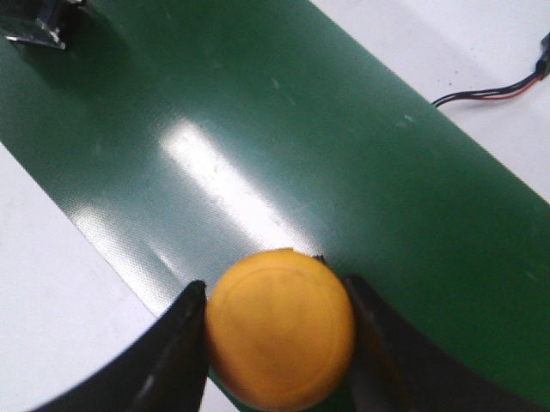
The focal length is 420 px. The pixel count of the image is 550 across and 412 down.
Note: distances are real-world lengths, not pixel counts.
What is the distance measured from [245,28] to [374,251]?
0.392 ft

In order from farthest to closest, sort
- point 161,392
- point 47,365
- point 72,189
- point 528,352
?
point 47,365 > point 72,189 > point 528,352 > point 161,392

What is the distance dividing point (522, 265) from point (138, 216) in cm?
16.1

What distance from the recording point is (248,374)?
95mm

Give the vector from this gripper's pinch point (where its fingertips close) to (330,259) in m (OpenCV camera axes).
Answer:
(0.022, -0.005, 0.062)

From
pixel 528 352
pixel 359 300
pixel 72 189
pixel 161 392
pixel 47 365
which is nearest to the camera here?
pixel 161 392

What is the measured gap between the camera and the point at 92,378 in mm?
71

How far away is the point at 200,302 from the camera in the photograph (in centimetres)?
10.0

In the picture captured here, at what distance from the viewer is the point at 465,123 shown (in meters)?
0.255

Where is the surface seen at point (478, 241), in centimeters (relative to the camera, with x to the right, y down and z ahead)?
(8.4, 1.9, 17.3)

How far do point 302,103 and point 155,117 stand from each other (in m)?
0.068

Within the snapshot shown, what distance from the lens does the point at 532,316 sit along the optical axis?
6.56 inches

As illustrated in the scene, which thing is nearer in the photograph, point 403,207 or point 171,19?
point 403,207

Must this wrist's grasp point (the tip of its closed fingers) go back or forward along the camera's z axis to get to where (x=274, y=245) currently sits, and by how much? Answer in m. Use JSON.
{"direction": "forward", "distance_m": 0.065}

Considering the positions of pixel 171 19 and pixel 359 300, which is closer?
pixel 359 300

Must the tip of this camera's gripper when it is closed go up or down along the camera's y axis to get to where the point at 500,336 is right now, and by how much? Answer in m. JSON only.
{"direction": "down", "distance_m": 0.023}

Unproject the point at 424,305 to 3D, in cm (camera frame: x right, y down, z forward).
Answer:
(6.1, 4.4, 17.1)

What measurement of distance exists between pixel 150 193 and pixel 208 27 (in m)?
0.084

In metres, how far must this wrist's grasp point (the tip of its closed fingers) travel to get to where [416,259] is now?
0.081

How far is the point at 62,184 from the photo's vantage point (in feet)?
0.639

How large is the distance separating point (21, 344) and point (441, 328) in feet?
0.767

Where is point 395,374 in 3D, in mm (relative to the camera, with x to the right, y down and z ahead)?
(21, 30, 71)

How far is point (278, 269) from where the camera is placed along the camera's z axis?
0.331 ft

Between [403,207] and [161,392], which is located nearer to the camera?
[161,392]

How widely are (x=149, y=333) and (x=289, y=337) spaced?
0.100 feet

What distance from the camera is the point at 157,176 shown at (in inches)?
7.55

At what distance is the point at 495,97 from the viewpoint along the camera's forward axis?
248mm
